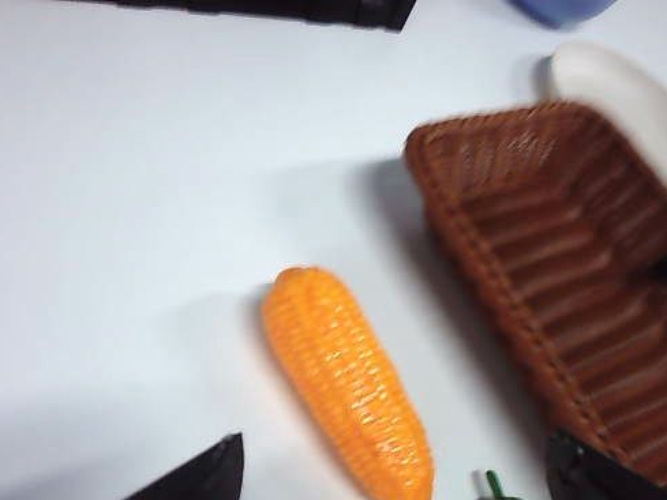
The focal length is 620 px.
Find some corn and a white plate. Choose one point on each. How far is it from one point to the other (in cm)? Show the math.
Corn: at (347, 382), depth ≈ 28.6 cm
White plate: at (632, 108), depth ≈ 66.4 cm
Offset across the image ≈ 37.8 cm
Depth offset = 66.4 − 28.6 = 37.8 cm
Distance = √(offset across the image² + depth offset²) = √(37.8² + 37.8²) = 53.5 cm
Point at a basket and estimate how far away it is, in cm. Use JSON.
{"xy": [592, 314], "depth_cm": 43.6}
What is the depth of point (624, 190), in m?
0.455
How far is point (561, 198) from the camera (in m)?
0.488
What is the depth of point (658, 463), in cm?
38.5
